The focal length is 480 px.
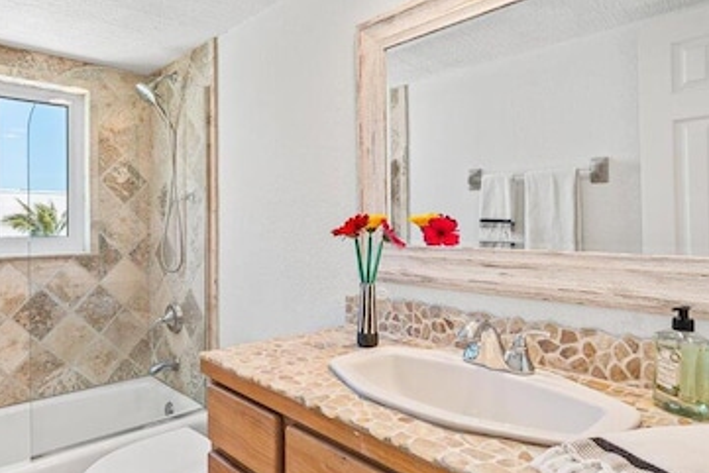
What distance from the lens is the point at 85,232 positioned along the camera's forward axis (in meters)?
2.49

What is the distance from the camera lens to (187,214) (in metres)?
2.50

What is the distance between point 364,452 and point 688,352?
0.62 m

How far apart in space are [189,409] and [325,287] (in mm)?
1115

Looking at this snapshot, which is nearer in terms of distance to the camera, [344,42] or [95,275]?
[344,42]

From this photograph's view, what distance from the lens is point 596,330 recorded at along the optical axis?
1192 mm

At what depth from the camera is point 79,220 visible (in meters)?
2.49

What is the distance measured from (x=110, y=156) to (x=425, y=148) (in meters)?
1.94

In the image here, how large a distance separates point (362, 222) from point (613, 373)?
67 cm

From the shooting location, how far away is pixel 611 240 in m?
1.19

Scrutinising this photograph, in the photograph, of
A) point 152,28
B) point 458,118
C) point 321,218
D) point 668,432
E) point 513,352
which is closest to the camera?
point 668,432

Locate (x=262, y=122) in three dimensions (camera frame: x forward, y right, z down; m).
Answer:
(2.04, -0.42, -0.50)

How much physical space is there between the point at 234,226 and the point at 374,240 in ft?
2.94

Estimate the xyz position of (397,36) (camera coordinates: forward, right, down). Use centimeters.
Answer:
(154, 12, -63)

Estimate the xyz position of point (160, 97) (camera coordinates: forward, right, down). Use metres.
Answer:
(2.61, -1.14, -0.81)

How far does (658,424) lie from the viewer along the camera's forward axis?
94cm

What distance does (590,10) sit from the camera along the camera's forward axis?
1220mm

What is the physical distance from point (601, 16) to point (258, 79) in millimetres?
1318

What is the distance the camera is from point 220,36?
2.26m

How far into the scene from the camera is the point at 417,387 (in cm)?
131

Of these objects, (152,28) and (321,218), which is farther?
(152,28)

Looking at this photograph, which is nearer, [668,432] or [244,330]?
[668,432]

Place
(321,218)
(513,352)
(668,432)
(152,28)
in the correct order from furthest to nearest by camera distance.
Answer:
1. (152,28)
2. (321,218)
3. (513,352)
4. (668,432)
